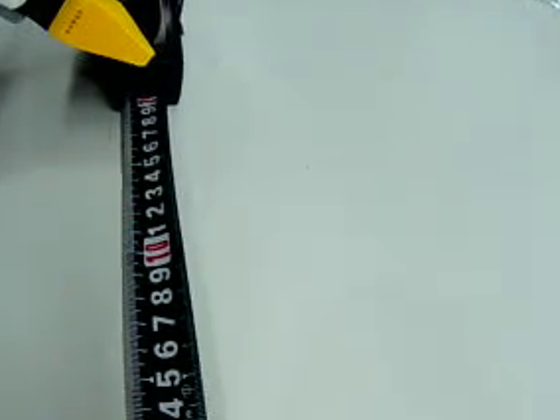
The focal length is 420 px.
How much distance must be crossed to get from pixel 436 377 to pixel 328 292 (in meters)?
0.056

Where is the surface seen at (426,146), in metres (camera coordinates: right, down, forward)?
(0.087, -0.040, 0.235)

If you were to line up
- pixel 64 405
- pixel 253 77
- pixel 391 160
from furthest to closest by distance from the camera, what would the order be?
pixel 253 77
pixel 391 160
pixel 64 405

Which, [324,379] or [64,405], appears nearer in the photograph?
[64,405]

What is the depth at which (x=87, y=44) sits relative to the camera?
0.170 m

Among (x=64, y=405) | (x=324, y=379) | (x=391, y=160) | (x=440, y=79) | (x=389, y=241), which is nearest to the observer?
(x=64, y=405)

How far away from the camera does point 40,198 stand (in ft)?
0.567

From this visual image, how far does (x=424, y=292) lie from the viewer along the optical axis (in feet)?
0.565

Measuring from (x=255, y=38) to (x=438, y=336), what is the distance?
0.738 feet

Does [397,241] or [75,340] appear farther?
[397,241]

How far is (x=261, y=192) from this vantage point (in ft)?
0.625

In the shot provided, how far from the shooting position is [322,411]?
0.439 feet

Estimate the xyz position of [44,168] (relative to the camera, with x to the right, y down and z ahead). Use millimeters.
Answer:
(-114, -26, 185)

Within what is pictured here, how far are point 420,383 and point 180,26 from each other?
0.651 ft

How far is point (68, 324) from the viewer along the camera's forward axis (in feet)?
0.450

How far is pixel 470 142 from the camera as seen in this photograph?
0.249 m

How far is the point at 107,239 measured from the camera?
0.163 meters

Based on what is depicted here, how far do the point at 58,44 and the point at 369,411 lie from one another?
0.304 metres

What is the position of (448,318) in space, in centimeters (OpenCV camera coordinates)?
(7.5, 4.1, 16.7)

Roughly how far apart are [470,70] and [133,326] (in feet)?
1.088

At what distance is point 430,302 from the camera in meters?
0.170

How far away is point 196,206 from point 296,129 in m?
0.075

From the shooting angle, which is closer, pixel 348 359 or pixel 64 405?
pixel 64 405
